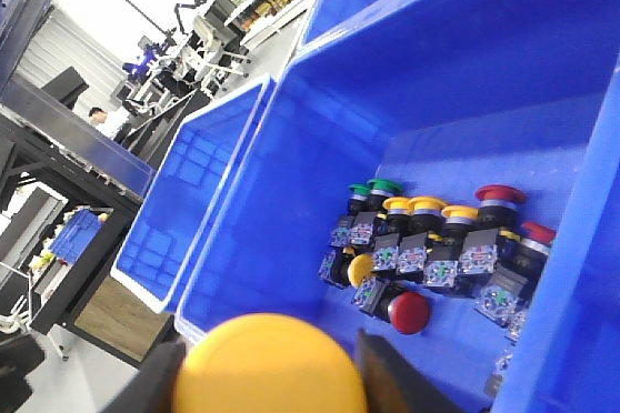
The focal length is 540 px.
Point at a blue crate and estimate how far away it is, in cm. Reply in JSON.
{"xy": [161, 248], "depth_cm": 103.8}
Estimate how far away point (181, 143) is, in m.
1.042
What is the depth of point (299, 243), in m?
0.626
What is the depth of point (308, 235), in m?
0.631
